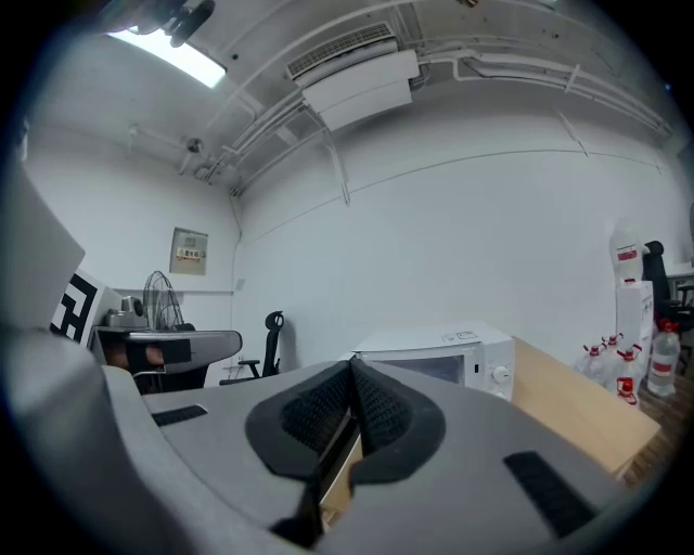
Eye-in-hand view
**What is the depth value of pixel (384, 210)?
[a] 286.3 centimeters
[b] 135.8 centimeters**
[b] 135.8 centimeters

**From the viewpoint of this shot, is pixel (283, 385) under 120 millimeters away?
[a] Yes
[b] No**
[a] Yes

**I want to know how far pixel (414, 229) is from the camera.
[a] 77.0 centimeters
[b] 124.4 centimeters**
[b] 124.4 centimeters

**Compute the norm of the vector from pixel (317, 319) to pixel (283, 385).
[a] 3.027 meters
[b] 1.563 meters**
[b] 1.563 meters

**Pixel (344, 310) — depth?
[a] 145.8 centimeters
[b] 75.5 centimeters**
[a] 145.8 centimeters

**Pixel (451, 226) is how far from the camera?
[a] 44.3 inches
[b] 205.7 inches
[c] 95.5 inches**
[a] 44.3 inches

